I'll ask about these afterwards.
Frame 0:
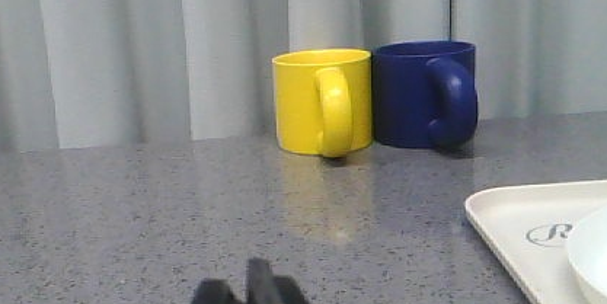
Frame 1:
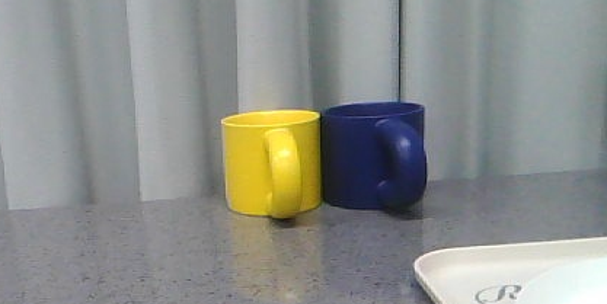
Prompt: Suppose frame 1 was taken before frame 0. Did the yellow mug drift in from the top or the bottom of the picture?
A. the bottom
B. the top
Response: A

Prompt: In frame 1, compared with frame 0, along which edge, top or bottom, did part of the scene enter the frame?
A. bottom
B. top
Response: B

